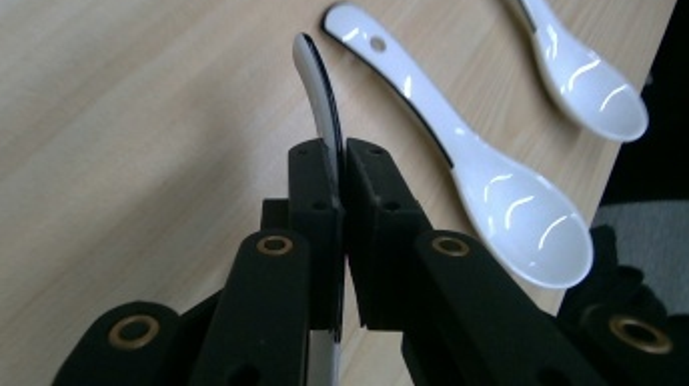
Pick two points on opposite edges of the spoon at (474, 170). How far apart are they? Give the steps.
True size ≈ 13.4 cm
Edges: (325, 21), (581, 277)
Size in pixels = √((581 − 325)² + (277 − 21)²) = 362 px
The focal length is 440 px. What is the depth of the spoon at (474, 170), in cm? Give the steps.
Distance = focal length × true size / size in pixels = 440 × 13.4 / 362 = 16.3 cm
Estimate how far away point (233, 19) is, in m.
0.14
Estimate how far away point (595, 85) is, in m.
0.20
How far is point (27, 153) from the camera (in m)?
0.10
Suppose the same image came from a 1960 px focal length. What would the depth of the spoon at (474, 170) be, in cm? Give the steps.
Distance = focal length × true size / size in pixels = 1960 × 13.4 / 362 = 72.6 cm
